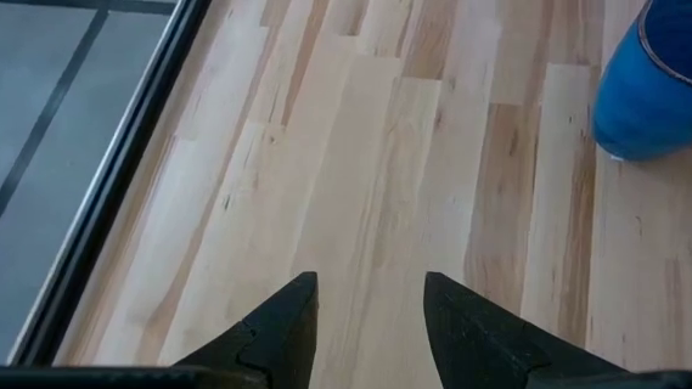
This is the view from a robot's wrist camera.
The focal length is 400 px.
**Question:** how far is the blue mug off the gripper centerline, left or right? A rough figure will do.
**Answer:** 18 cm right.

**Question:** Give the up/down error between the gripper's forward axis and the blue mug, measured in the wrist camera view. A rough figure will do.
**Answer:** Move 4 cm up.

